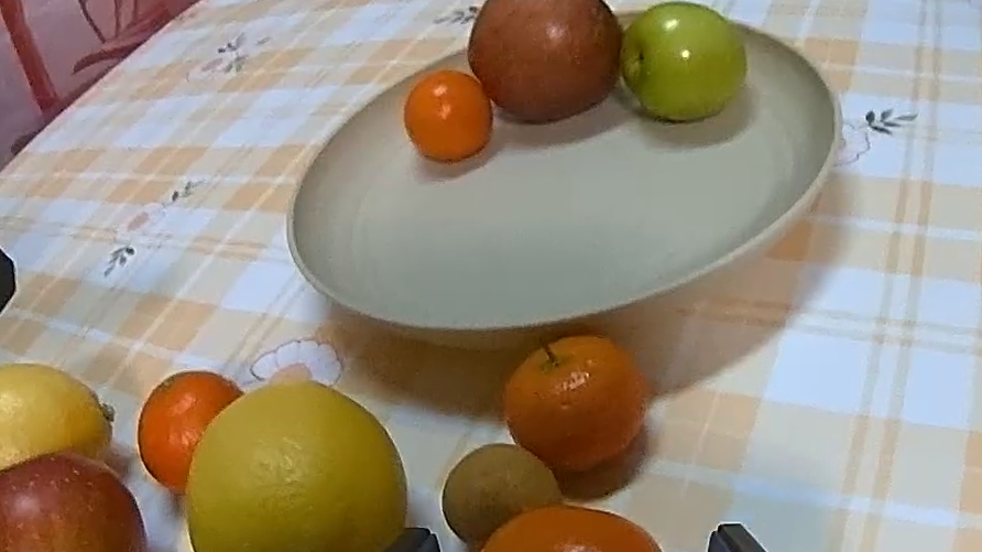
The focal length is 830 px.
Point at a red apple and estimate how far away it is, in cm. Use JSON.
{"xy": [544, 44], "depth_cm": 29.3}
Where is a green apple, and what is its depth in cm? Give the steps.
Position in the image: (682, 61)
Edge pixels: (621, 62), (748, 62)
Size in pixels = 748 - 621 = 127 px
Real size ≈ 4.7 cm
Depth = focal length * real size / size in pixels = 830 * 4.7 / 127 = 30.7 cm
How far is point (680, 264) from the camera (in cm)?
25.3
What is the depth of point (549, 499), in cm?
19.3
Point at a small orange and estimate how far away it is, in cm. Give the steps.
Position in the image: (448, 116)
Edge pixels: (407, 136), (488, 95)
Size in pixels = sqrt((488 - 407)^2 + (136 - 95)^2) = 91 px
Real size ≈ 3.5 cm
Depth = focal length * real size / size in pixels = 830 * 3.5 / 91 = 31.9 cm
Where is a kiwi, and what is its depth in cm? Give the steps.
Position in the image: (500, 490)
Edge pixels: (445, 517), (542, 462)
Size in pixels = sqrt((542 - 445)^2 + (517 - 462)^2) = 112 px
Real size ≈ 2.7 cm
Depth = focal length * real size / size in pixels = 830 * 2.7 / 112 = 20.0 cm
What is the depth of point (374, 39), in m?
0.449
